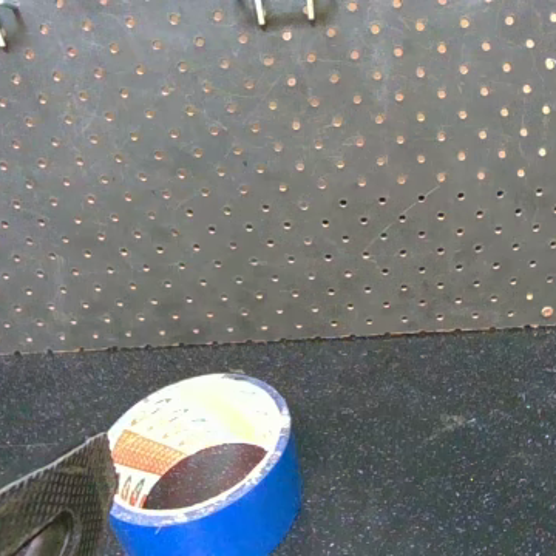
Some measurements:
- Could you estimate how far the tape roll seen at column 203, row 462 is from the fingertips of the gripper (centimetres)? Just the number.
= 21
